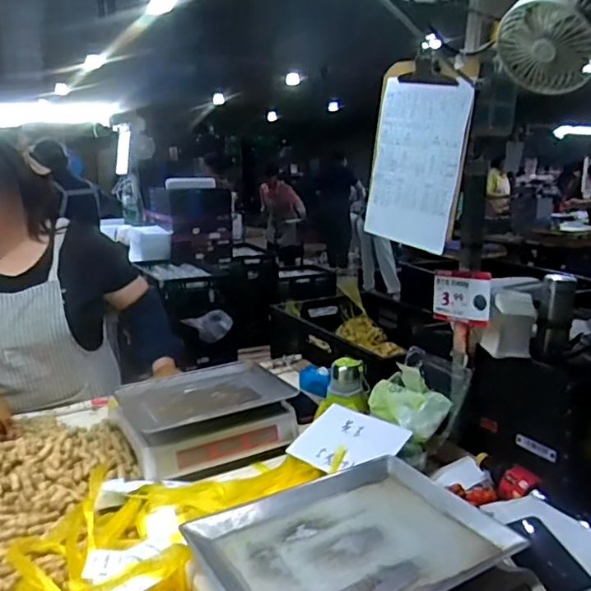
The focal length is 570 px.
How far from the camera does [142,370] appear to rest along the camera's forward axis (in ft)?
4.752

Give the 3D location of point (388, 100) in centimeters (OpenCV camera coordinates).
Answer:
(17.0, -35.6, 103.0)

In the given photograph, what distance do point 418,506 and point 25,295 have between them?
0.945 metres

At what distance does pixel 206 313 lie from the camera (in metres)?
2.869

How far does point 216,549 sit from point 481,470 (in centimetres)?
49.5

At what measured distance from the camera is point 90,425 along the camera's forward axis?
49.19 inches

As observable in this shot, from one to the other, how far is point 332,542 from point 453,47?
75.0 cm

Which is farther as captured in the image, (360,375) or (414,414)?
(360,375)

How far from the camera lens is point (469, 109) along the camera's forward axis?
2.906 ft

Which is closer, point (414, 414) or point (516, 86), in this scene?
point (516, 86)

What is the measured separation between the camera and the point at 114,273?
1424mm

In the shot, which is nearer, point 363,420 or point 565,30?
point 565,30

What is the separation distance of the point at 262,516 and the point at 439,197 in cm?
57.8

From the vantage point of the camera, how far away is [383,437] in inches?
39.18

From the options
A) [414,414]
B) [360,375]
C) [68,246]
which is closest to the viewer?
[414,414]

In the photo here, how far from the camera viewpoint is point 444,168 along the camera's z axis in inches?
37.10

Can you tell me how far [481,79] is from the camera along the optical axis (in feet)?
2.880

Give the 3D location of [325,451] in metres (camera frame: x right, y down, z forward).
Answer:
(0.055, 0.286, 1.036)

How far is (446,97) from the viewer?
0.924m

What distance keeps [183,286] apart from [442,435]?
197.2 centimetres

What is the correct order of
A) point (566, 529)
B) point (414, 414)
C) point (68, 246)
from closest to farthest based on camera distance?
point (566, 529), point (414, 414), point (68, 246)

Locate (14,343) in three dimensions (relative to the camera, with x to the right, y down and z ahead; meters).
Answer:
(-0.596, 0.102, 1.199)

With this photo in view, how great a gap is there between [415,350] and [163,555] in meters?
0.644
